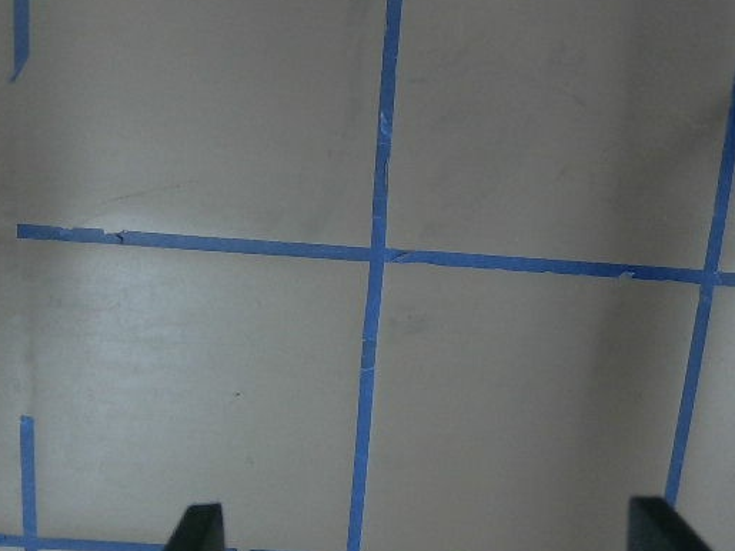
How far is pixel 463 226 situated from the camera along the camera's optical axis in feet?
1.53

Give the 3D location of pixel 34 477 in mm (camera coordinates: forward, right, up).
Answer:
(500, -250, -152)

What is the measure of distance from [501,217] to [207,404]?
254 mm

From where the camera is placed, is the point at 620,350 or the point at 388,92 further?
the point at 620,350

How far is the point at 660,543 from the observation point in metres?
0.13

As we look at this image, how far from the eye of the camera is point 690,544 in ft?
0.40

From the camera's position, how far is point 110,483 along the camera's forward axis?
0.50 meters

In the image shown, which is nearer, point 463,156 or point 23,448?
point 463,156

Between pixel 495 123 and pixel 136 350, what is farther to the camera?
pixel 136 350

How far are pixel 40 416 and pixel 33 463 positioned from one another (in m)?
0.04

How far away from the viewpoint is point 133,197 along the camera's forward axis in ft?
1.51

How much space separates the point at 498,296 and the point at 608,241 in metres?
0.09

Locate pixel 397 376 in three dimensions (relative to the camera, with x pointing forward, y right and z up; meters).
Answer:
(0.486, 0.022, -0.074)

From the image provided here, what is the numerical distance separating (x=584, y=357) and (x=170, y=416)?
30.9 centimetres

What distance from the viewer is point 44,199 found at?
46.1 cm

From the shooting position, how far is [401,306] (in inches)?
18.75

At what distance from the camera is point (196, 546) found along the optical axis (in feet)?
0.41

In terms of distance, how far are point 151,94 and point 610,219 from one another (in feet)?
1.08

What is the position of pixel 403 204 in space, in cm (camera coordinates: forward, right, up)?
(46.2, 2.5, 5.0)

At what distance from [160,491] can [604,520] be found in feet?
1.12

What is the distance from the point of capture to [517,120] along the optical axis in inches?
17.78
